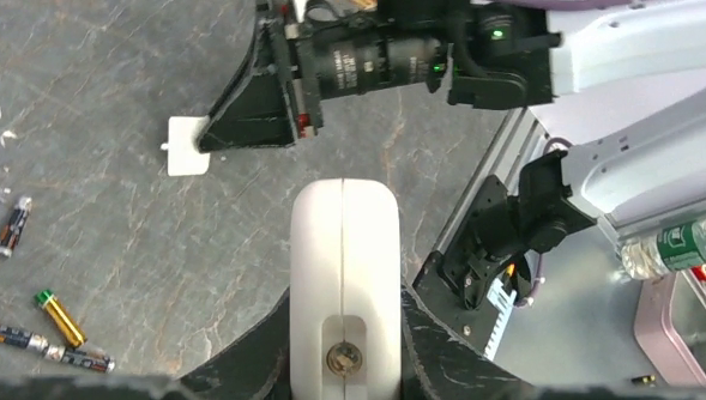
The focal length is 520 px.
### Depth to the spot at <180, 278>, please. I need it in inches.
approx. 15.6 inches

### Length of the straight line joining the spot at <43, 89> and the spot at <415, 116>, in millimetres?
approx. 410 millimetres

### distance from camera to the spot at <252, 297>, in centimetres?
approx. 42.8 centimetres

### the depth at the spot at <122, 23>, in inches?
approx. 17.7 inches

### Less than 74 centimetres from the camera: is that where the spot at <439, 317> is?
yes

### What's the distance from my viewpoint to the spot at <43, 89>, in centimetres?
approx. 38.6 centimetres

